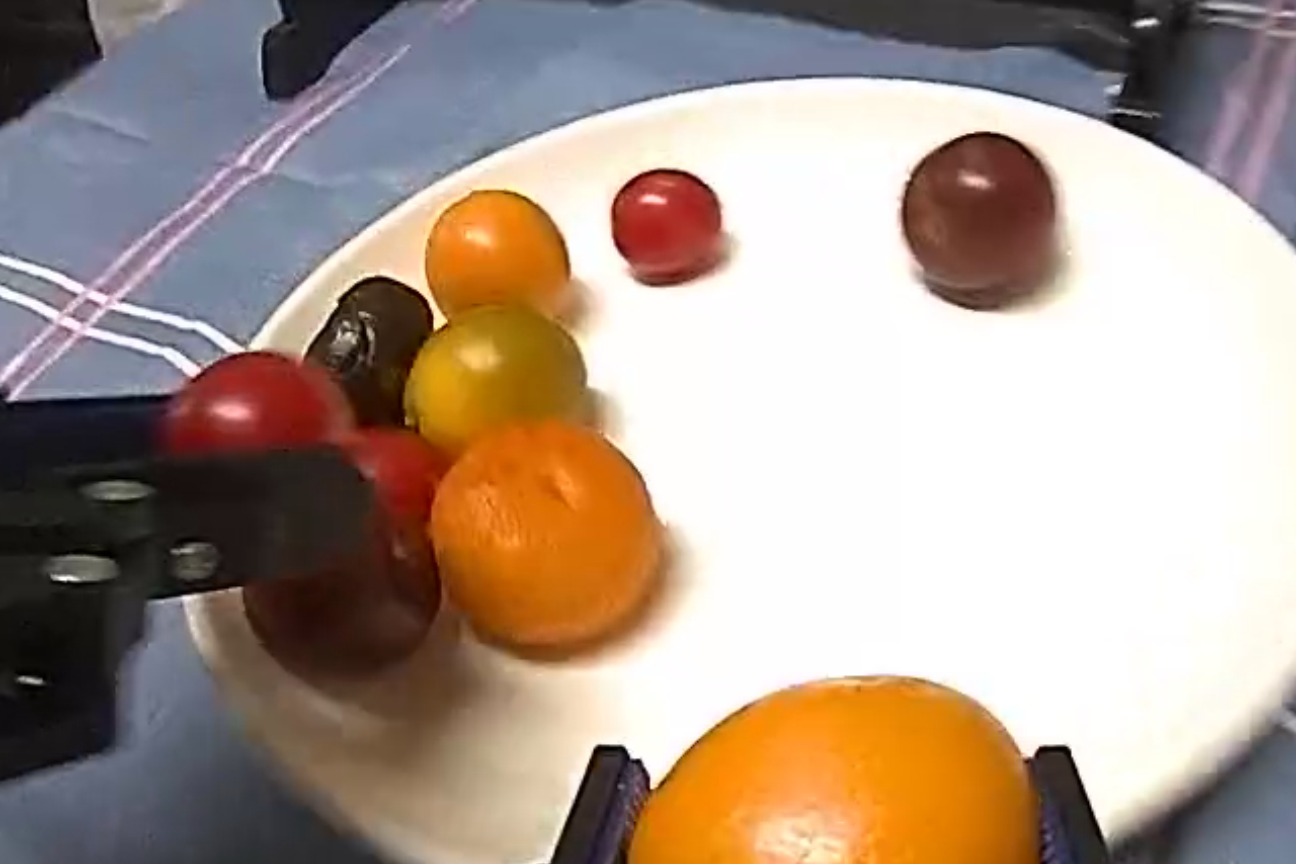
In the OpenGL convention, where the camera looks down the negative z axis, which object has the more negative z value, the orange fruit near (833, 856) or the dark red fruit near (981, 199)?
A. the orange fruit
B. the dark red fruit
B

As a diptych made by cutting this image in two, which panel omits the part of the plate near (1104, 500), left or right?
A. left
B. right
A

